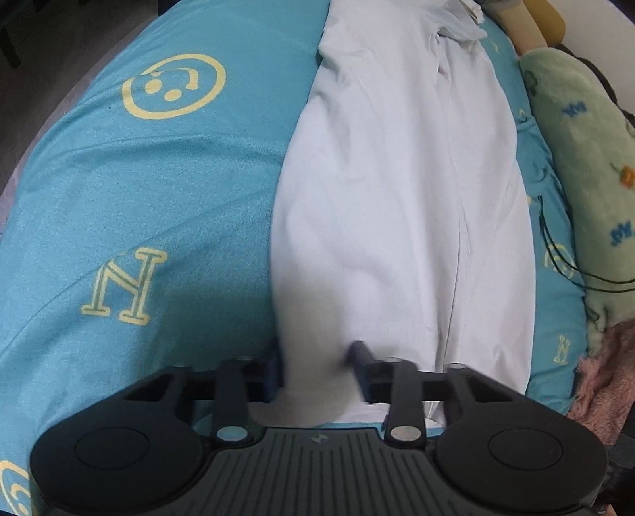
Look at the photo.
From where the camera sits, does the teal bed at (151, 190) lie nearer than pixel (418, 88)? Yes.
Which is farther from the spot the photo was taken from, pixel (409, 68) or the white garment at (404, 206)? Pixel (409, 68).
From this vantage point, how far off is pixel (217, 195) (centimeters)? 16.4 centimeters.
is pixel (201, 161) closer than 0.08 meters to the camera No.
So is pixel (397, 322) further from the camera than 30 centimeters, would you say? No.
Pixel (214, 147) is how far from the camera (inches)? 6.5 inches.
